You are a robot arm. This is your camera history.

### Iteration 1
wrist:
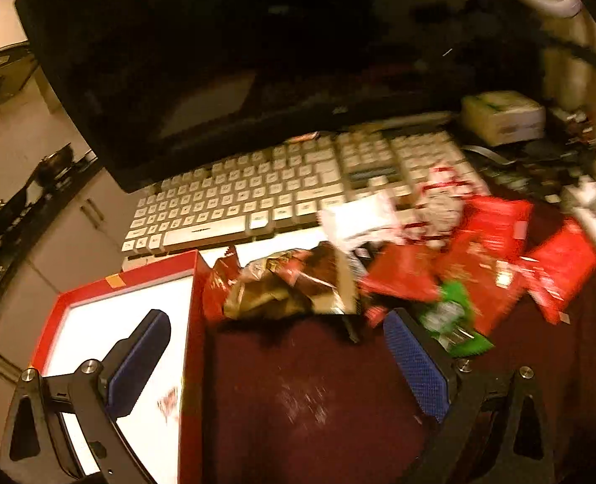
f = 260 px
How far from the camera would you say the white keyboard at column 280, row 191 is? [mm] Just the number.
263
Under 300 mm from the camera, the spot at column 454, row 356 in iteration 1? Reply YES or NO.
YES
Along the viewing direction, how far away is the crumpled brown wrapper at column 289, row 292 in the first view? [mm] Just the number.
173

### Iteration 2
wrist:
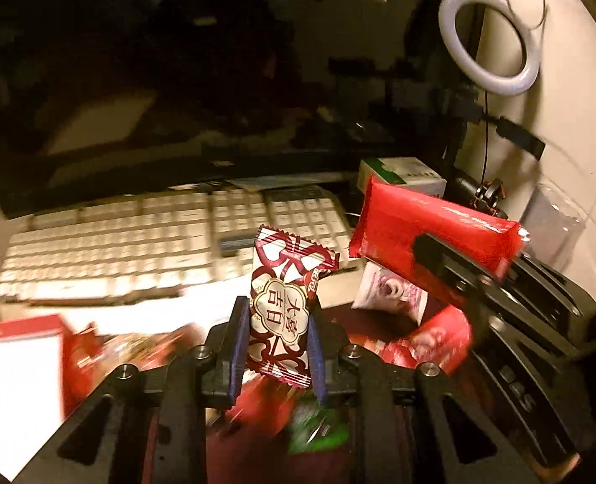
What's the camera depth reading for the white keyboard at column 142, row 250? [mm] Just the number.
221
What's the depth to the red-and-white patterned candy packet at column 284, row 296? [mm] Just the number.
115
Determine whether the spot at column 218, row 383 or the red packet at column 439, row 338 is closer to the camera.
spot at column 218, row 383
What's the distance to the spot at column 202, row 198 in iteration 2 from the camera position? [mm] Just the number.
274
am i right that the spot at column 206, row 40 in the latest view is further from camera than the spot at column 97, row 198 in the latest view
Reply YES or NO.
NO
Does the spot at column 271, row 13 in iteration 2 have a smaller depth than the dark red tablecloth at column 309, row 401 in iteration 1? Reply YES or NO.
NO
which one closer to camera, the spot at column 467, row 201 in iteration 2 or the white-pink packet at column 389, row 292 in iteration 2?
white-pink packet at column 389, row 292 in iteration 2
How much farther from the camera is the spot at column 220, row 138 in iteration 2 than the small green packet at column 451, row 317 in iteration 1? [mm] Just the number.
118
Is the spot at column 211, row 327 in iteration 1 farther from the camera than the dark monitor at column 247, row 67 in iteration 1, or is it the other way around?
dark monitor at column 247, row 67 in iteration 1
